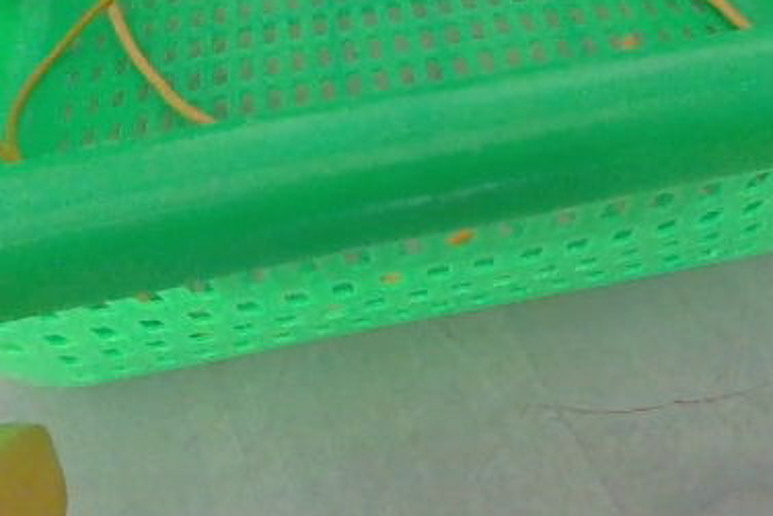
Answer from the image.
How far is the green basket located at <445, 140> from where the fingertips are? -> About 4.2cm from the green basket located at <445, 140>.
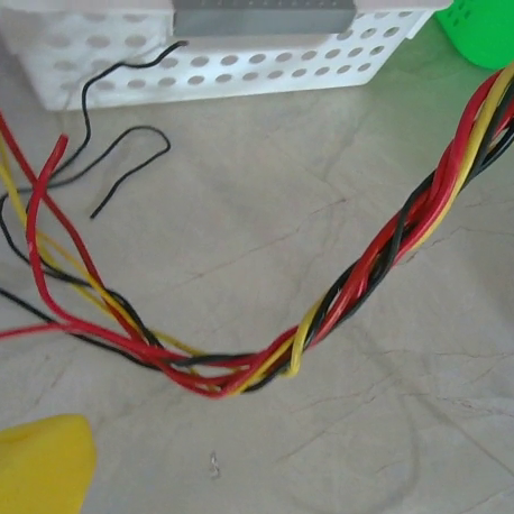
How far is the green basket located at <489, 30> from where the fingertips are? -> About 30.3cm from the green basket located at <489, 30>.
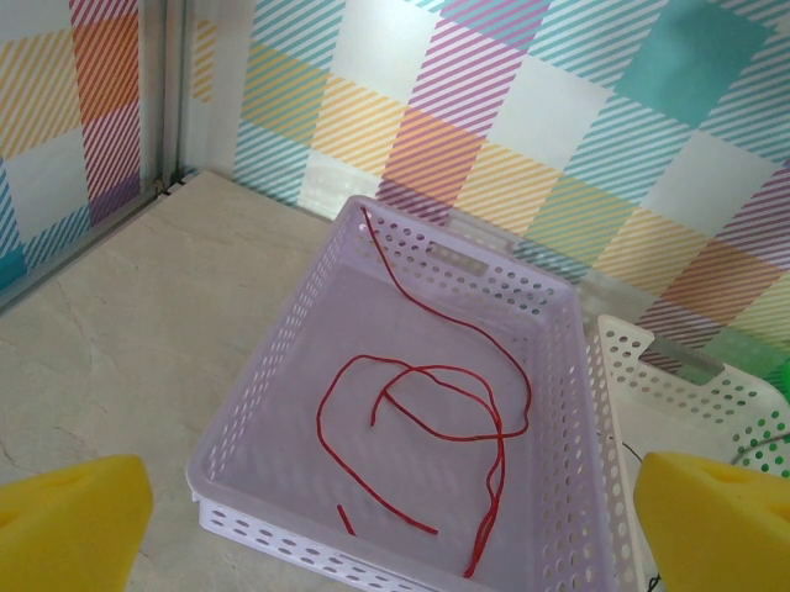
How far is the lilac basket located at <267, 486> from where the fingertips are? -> About 27.8cm from the lilac basket located at <267, 486>.
